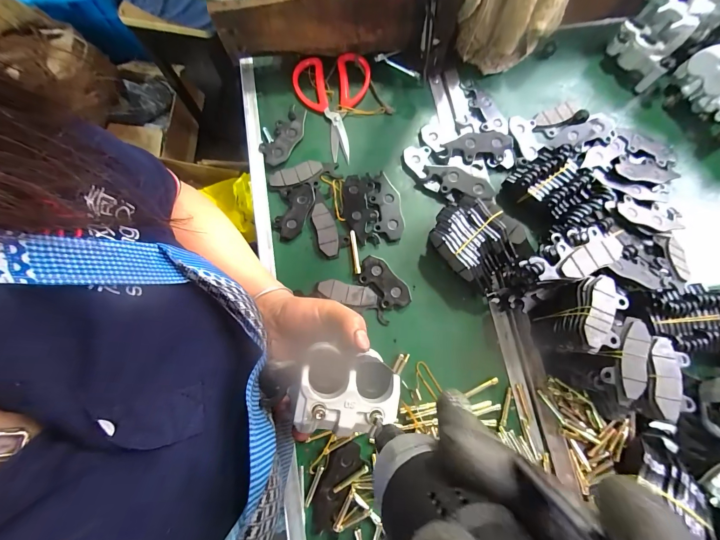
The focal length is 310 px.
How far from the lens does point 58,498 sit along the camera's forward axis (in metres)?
0.124

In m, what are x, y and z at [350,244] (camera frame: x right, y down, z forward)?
(-0.012, -0.033, 0.404)

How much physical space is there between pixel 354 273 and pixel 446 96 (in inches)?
11.84

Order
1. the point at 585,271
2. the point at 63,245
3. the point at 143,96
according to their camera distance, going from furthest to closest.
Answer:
1. the point at 143,96
2. the point at 585,271
3. the point at 63,245

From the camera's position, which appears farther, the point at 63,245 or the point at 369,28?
the point at 369,28

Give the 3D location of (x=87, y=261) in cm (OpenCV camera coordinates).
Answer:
(-13.7, -0.4, 15.8)

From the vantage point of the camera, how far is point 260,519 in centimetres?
18.8

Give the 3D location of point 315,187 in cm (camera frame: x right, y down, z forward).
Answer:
(-5.9, -10.9, 41.8)

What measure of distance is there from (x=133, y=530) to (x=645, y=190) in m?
0.584

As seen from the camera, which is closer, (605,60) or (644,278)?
(644,278)

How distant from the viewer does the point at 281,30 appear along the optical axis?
416mm

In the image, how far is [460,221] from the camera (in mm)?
370

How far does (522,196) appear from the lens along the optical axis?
0.398 metres

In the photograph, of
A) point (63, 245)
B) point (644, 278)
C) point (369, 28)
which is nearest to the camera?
point (63, 245)

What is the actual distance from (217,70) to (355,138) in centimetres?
115.2

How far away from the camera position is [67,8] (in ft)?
3.498

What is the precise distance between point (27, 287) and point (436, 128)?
1.461 feet

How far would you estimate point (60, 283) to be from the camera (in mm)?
142

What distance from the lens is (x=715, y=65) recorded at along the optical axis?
39.6 centimetres

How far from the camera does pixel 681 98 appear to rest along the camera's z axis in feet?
1.435

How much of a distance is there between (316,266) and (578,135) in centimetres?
39.4

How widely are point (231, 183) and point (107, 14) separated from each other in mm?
972

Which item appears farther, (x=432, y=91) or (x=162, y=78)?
(x=162, y=78)
